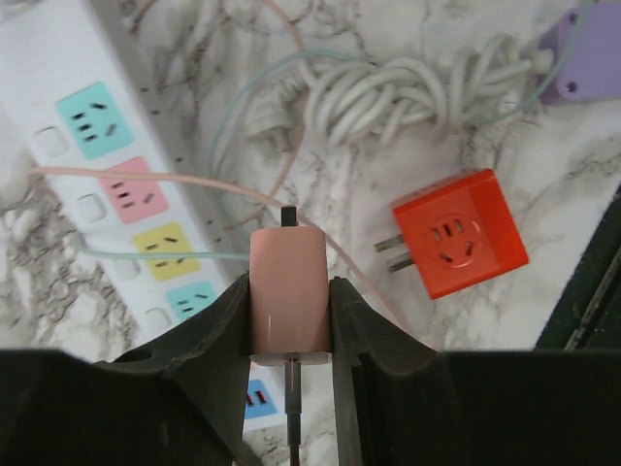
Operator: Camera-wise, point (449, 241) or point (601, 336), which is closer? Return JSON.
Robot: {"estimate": "point (449, 241)"}
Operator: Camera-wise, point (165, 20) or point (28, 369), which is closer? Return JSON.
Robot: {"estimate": "point (28, 369)"}
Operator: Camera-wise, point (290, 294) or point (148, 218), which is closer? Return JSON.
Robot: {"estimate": "point (290, 294)"}
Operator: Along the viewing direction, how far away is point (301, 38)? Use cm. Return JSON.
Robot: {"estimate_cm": 26.6}
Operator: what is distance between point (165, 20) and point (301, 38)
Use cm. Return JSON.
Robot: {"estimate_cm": 10.5}
